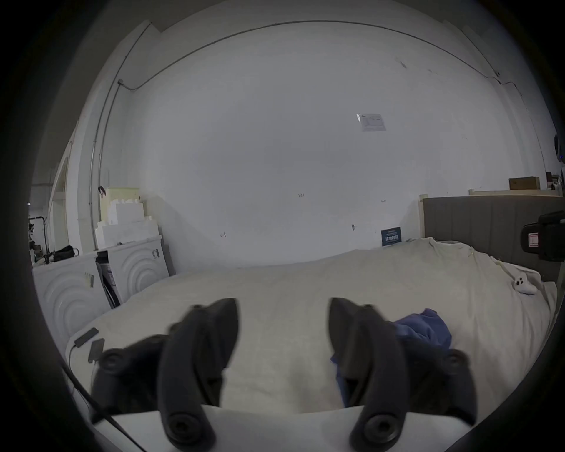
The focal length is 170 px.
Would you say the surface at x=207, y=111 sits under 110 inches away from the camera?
yes
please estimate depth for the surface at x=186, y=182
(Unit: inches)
It's about 49.2 inches away.
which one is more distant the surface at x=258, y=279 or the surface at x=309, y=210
I think the surface at x=309, y=210.
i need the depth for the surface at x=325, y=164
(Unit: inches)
Roughly 43.8 inches from the viewpoint.
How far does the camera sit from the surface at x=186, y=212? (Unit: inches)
50.3 inches or so.
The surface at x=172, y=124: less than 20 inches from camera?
no
